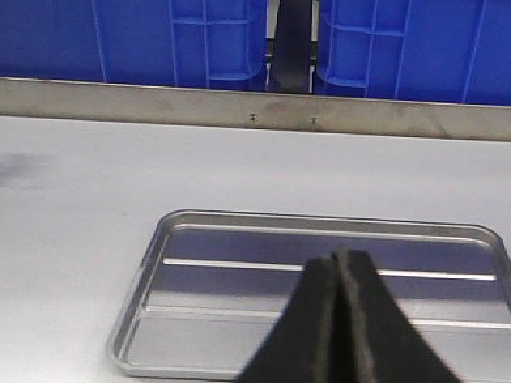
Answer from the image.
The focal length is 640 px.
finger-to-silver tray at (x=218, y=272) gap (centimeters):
31
